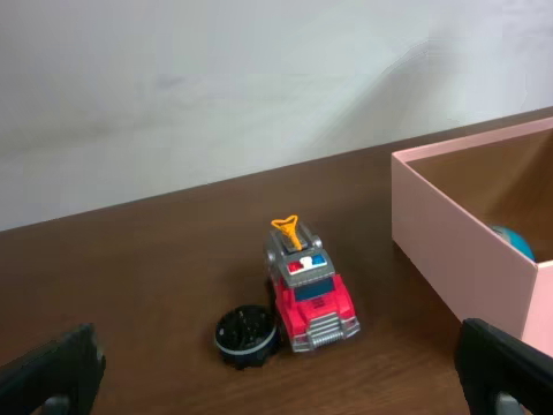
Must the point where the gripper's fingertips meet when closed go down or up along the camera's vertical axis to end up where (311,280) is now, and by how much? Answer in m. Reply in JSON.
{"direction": "down", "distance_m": 0.021}

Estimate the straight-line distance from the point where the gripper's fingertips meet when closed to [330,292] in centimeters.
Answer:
20.1

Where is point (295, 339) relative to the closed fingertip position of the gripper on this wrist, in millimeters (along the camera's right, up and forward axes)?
(14, -67, 190)

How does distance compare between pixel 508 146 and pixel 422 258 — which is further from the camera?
pixel 508 146

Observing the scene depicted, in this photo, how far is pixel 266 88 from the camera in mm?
579

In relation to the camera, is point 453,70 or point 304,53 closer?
point 304,53

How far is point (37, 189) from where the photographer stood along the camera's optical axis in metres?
0.59

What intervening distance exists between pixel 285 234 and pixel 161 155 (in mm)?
347

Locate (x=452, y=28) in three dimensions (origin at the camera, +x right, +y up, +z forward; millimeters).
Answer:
(279, 285, 586)

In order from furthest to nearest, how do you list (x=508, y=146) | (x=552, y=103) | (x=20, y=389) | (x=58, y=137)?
(x=552, y=103) → (x=58, y=137) → (x=508, y=146) → (x=20, y=389)

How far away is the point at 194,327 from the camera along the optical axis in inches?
13.63

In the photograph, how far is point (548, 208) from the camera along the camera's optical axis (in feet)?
1.27

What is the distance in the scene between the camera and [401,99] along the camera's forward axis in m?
0.63

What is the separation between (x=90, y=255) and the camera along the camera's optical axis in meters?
0.49

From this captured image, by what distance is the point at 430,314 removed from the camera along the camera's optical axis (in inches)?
12.33

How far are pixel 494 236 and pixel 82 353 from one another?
23.3cm

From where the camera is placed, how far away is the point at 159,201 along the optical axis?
0.60 meters

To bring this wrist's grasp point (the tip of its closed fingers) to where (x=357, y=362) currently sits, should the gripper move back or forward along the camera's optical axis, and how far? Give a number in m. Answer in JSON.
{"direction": "forward", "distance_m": 0.190}

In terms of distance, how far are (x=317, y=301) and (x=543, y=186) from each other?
0.29 meters

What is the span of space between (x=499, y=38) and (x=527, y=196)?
348mm

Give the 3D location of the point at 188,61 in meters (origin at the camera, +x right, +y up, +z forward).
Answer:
(-0.128, 0.211, 0.543)

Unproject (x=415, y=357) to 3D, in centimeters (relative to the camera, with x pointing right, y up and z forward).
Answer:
(10.5, -11.4, 28.0)

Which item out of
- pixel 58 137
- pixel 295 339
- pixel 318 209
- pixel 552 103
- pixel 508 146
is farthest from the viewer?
pixel 552 103

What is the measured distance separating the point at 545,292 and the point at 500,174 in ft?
0.71

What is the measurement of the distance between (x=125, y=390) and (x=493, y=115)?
70.8 cm

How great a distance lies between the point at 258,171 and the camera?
0.64m

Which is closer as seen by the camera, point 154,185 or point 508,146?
point 508,146
